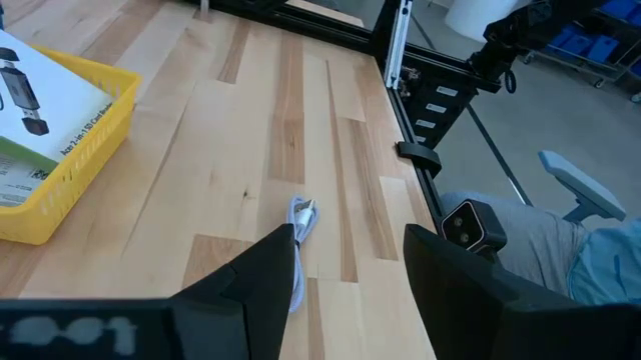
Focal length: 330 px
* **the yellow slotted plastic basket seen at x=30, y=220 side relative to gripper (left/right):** left
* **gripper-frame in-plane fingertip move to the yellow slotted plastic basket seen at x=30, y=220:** left 18 cm, then down 3 cm
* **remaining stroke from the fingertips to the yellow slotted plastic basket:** 7 cm
